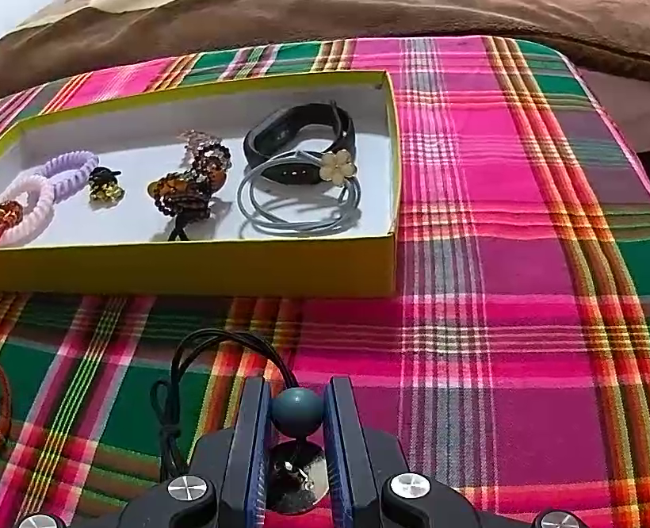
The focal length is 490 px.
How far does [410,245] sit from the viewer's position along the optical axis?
215 millimetres

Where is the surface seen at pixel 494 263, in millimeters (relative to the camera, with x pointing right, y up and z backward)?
(72, 0, -198)

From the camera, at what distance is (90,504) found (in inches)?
5.50

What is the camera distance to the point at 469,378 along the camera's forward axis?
0.536 feet

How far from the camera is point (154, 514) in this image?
66 millimetres

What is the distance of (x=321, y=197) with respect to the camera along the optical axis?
241 mm

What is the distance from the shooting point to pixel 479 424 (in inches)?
5.95

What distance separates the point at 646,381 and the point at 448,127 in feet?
0.62

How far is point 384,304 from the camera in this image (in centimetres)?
19.1

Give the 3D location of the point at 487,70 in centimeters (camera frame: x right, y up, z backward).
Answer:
(12.5, 14.5, -33.4)

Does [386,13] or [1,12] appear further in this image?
[1,12]

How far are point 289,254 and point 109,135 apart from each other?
0.692 ft

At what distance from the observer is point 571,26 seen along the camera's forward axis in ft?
1.98

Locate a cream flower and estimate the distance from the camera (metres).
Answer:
(336,166), 0.222 metres

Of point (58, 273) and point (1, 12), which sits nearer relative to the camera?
point (58, 273)

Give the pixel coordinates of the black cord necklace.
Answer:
(297, 412)

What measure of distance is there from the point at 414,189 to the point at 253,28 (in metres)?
0.58

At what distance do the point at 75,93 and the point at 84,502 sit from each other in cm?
40.6

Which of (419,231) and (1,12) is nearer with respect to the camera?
(419,231)

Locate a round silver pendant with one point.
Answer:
(296, 488)
